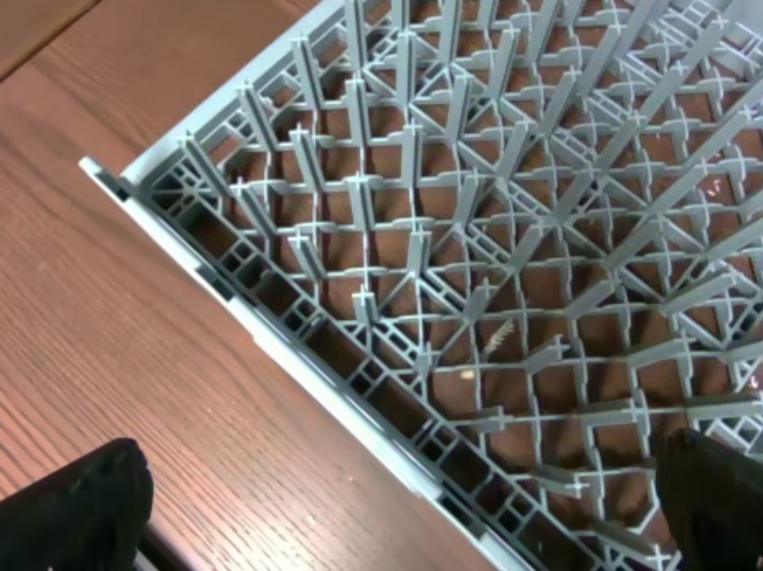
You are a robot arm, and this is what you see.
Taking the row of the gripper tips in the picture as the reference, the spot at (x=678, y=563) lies below it.
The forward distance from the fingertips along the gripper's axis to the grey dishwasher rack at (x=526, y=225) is 32.8 cm.
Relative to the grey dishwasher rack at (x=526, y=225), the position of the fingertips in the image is lower.
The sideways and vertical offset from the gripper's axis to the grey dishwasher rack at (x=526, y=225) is 10.3 cm to the right and 8.0 cm down.
